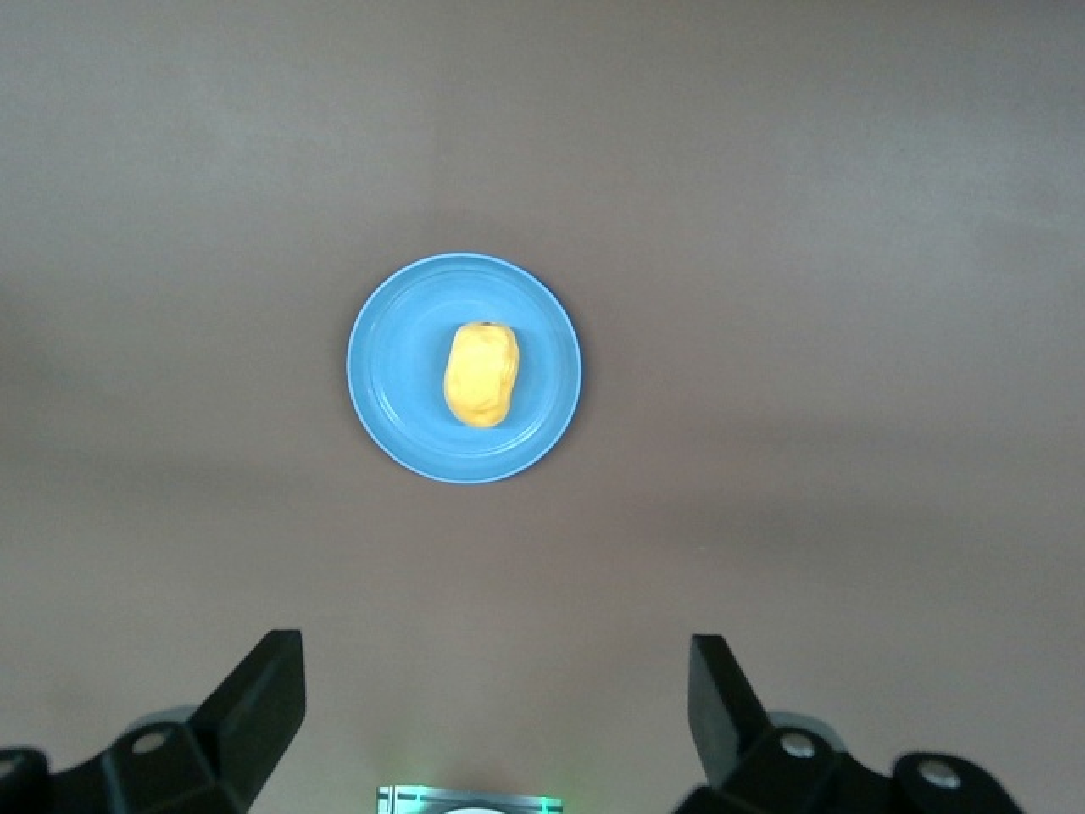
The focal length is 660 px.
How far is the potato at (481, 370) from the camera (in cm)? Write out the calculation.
True size ≈ 8.6 cm
Edges: (470, 424), (491, 322)
Size in the image = √((491 − 470)² + (424 − 322)²) = 104 px
Depth = focal length × true size / size in the image = 660 × 8.6 / 104 = 54.6 cm
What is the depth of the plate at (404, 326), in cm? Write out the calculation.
True size ≈ 20.0 cm
Edges: (346, 367), (580, 367)
Size in the image = 580 − 346 = 234 px
Depth = focal length × true size / size in the image = 660 × 20.0 / 234 = 56.4 cm
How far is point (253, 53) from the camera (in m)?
0.52
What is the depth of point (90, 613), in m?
0.64
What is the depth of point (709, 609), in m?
0.64
